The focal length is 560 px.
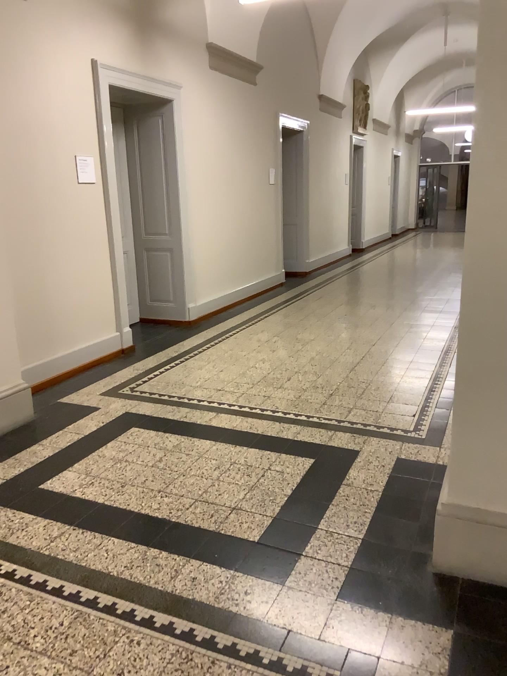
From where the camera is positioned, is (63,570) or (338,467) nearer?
(63,570)

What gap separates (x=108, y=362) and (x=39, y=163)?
68.4 inches

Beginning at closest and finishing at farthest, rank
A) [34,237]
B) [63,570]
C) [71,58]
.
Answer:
1. [63,570]
2. [34,237]
3. [71,58]

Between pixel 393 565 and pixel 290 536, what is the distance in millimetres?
439

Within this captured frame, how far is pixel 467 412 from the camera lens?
78.5 inches

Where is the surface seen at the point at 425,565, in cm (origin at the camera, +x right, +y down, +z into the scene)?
(67, 90, 217)

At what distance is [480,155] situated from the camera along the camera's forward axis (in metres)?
1.75

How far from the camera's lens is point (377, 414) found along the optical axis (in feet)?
11.9

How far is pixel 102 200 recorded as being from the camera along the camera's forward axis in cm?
487

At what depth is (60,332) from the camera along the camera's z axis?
4.49 metres

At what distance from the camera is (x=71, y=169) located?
4.46 m

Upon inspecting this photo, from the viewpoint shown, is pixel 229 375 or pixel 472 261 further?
pixel 229 375

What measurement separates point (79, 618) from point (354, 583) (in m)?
0.99

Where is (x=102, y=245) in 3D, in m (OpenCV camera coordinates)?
(-1.31, -0.74, 4.92)

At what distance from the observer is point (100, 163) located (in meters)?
4.78

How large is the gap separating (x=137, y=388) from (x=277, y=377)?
1077 millimetres

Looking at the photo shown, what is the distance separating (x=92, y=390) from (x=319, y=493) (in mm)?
2162

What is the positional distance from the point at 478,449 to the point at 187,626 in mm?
1178

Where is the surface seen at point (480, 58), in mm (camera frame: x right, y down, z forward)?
(737, -880, 1816)

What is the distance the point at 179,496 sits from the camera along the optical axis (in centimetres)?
271

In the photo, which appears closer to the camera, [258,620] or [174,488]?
[258,620]

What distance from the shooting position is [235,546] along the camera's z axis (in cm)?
232

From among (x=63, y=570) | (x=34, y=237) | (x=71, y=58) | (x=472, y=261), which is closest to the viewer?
(x=472, y=261)
